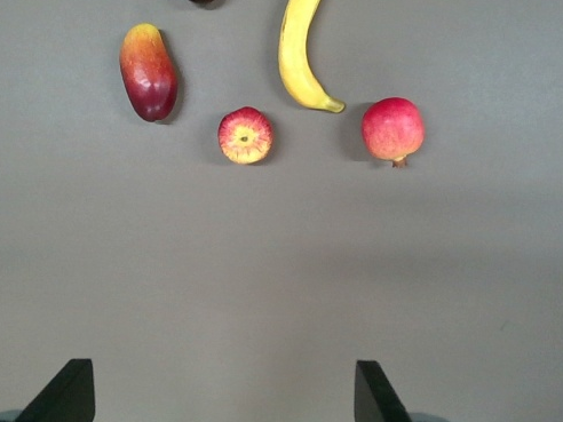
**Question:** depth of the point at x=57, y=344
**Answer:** approximately 26.1 inches

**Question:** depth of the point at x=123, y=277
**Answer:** approximately 25.4 inches

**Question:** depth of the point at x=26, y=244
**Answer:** approximately 25.0 inches

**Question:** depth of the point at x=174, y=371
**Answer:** approximately 26.5 inches

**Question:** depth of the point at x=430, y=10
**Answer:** approximately 23.1 inches

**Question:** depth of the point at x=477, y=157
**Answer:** approximately 24.4 inches

